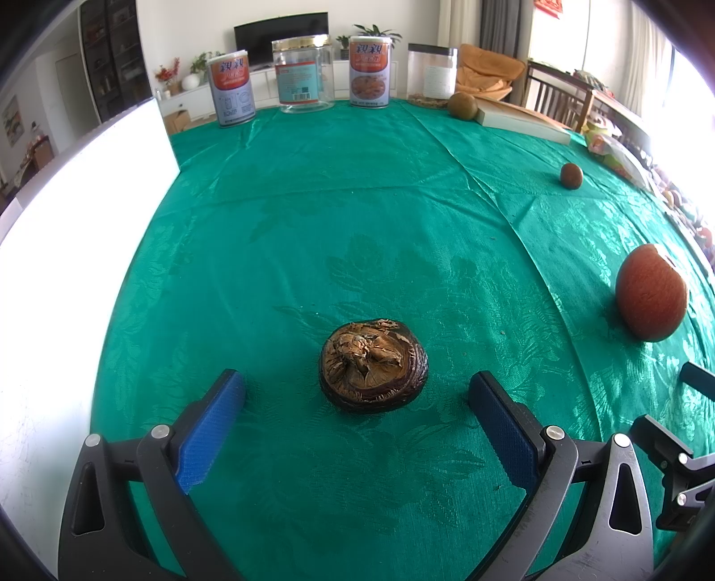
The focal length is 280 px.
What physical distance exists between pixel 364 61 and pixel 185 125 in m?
2.522

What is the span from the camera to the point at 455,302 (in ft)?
0.450

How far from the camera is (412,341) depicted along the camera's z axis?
3.93 inches

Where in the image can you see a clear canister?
(431, 71)

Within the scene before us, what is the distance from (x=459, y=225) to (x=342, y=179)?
3.94 inches

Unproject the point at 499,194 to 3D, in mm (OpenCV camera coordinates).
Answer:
(125, -87, 203)

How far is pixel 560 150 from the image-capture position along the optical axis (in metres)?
0.307

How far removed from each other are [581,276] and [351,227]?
0.558 feet

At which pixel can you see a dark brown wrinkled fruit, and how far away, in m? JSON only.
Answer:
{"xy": [372, 364], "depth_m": 0.092}

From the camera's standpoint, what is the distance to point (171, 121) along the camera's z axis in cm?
164.6

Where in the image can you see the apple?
(650, 297)

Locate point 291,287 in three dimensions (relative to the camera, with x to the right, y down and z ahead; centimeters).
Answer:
(-3.3, -0.4, 14.5)

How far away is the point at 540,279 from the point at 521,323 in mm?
43

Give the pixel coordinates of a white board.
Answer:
(66, 215)

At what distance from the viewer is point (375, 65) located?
291 mm

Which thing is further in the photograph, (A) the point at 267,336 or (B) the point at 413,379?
(A) the point at 267,336

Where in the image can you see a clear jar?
(304, 75)

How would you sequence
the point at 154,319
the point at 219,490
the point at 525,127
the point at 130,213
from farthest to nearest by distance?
the point at 525,127 → the point at 130,213 → the point at 154,319 → the point at 219,490

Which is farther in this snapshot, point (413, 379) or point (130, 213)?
point (130, 213)

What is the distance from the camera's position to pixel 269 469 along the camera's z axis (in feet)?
0.296

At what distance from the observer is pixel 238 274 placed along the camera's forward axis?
151 mm

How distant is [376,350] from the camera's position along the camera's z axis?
0.093 meters
